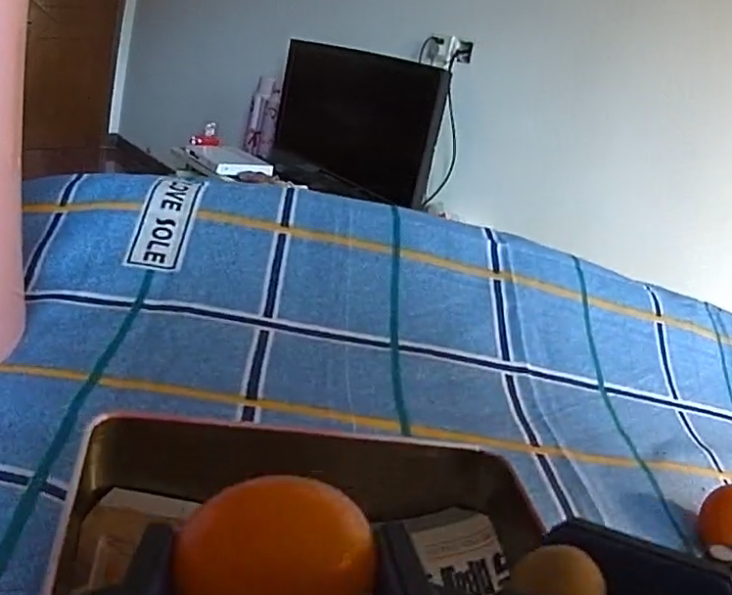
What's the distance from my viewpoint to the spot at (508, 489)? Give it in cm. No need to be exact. 20 cm
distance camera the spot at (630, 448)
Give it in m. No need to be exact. 0.34 m
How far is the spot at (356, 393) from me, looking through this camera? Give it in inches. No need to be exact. 12 in
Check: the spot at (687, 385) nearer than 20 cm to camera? no
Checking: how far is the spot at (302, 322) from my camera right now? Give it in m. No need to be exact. 0.36 m
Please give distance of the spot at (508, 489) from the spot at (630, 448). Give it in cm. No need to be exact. 18 cm
